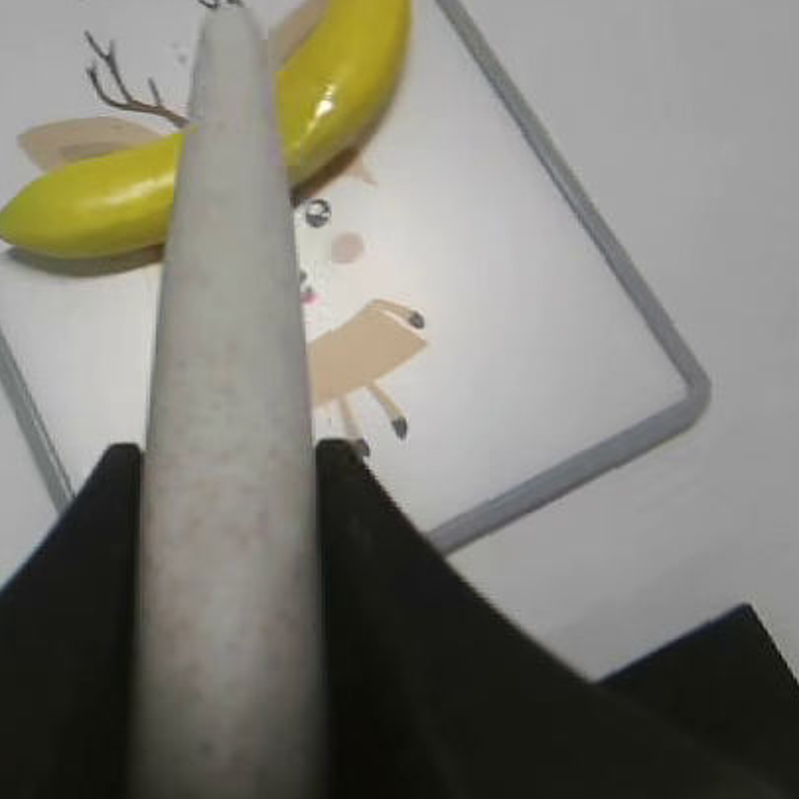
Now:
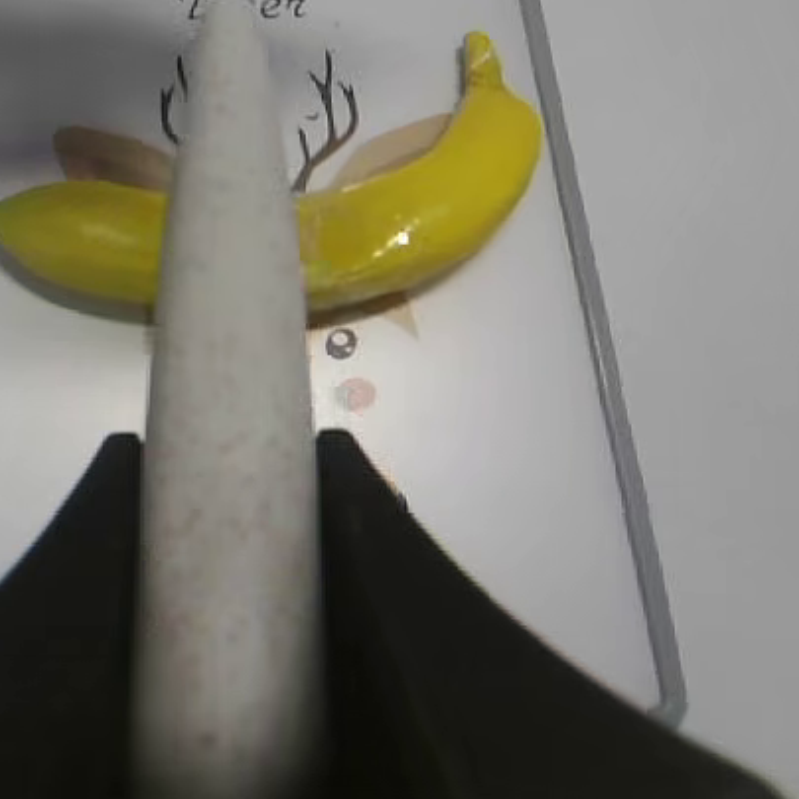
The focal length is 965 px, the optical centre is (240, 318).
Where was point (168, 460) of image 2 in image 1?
moved
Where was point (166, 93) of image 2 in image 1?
[91, 69]
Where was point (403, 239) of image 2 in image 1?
[327, 106]
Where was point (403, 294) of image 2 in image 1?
[352, 149]
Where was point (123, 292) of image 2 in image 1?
[128, 242]
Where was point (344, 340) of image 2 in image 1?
[319, 209]
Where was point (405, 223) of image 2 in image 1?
[323, 92]
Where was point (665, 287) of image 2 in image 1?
[560, 48]
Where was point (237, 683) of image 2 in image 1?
moved
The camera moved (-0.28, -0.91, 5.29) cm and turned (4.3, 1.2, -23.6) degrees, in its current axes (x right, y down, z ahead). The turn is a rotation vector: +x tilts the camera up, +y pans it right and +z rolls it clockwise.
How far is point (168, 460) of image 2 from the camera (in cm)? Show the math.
In image 1: it moved, so can't triangulate
Depth by eye ≈ 9.8 cm
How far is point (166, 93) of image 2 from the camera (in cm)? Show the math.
In image 1: (91, 69)
Lens distortion: small
With the camera's turn undone = (91, 69) rotated by (-4.3, -1.2, 23.6) degrees = (170, 101)
Shift in y = 101 - 93 = 8 px, too small to triangulate
Depth by eye ≈ 33.2 cm
